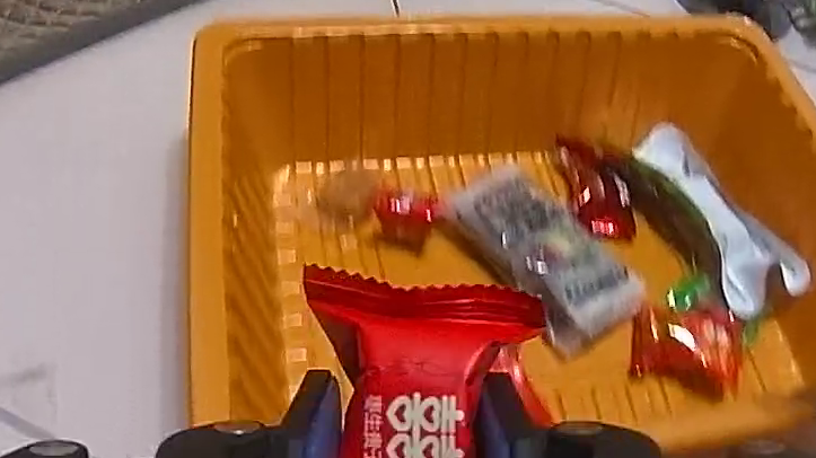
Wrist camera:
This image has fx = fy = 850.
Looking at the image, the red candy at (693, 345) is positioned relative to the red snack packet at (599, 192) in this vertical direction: down.
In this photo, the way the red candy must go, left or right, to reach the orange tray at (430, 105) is left.
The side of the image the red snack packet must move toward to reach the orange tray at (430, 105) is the left.
